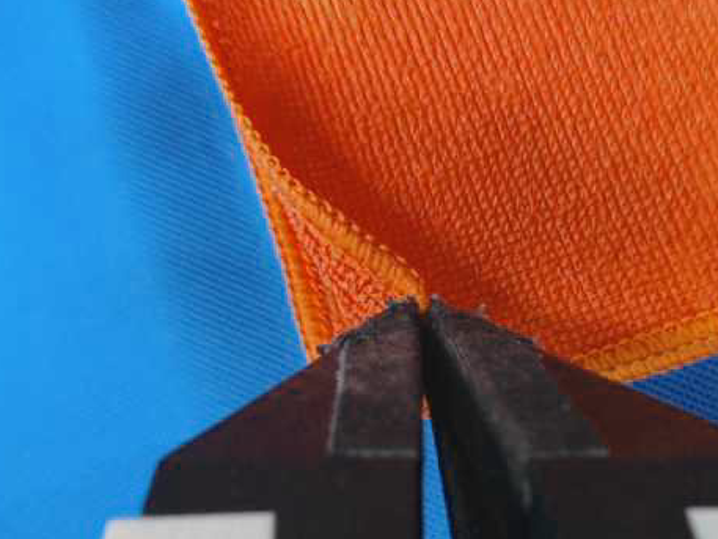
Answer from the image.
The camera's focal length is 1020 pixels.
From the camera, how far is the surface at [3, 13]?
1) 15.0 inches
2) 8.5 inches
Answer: 2
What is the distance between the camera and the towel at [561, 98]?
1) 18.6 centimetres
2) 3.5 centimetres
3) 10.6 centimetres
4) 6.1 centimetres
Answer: 1
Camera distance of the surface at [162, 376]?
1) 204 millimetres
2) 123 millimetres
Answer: 1
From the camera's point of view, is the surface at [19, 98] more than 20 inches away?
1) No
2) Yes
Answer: 1
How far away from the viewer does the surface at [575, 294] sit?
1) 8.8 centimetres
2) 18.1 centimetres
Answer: 2
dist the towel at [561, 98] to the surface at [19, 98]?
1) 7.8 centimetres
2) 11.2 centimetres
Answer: 2
